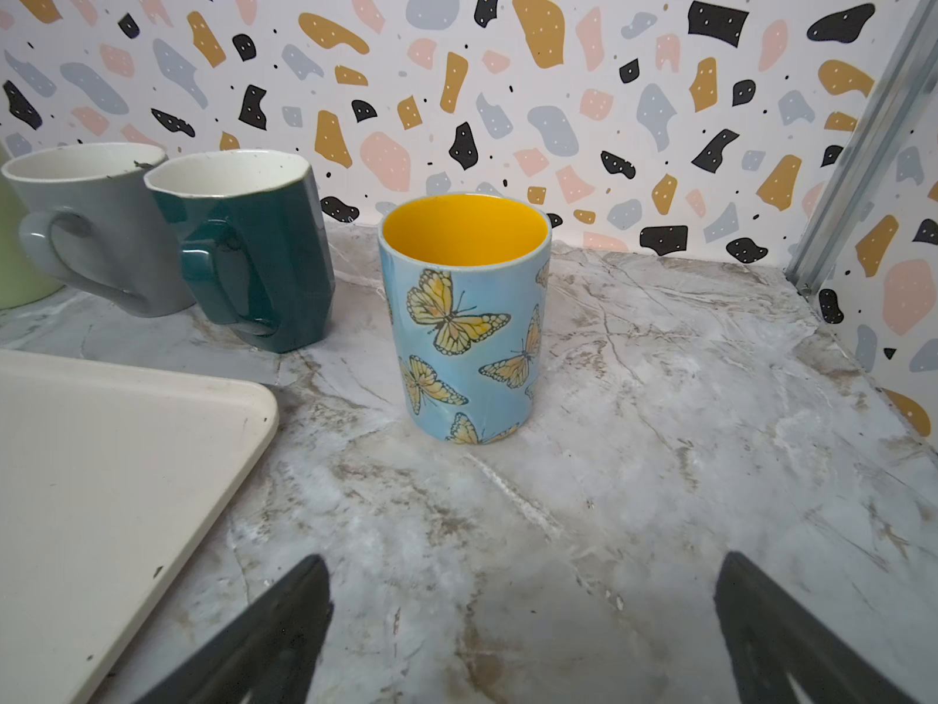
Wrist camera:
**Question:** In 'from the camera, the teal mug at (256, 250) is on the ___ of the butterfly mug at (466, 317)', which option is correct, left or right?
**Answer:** Left

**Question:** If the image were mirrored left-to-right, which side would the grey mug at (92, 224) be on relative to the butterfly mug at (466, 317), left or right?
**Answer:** Right

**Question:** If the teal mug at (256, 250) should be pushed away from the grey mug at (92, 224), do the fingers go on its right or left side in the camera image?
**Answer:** Left

